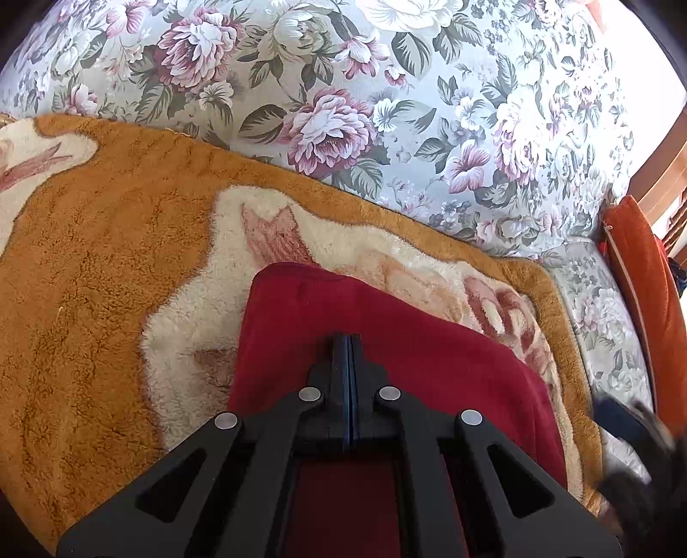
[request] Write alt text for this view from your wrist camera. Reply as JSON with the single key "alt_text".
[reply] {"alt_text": "A black gripper over a dark red fabric item on a brown and cream throw, with floral upholstery behind it."}
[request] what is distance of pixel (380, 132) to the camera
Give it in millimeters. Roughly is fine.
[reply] ~227 mm
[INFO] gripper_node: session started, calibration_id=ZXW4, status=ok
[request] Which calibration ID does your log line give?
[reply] ZXW4
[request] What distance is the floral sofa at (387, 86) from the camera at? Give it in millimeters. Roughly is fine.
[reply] ~198 mm
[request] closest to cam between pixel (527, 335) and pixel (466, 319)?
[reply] Pixel (466, 319)
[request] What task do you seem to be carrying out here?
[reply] Handling a red fabric item on a sofa
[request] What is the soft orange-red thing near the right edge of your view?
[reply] Apparently a cushion
